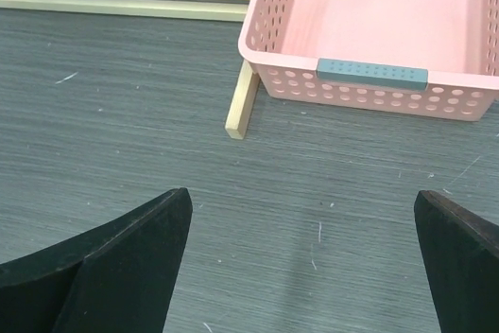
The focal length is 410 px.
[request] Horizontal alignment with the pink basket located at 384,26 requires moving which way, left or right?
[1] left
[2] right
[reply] [2]
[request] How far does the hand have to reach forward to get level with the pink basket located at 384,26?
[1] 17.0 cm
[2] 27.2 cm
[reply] [2]
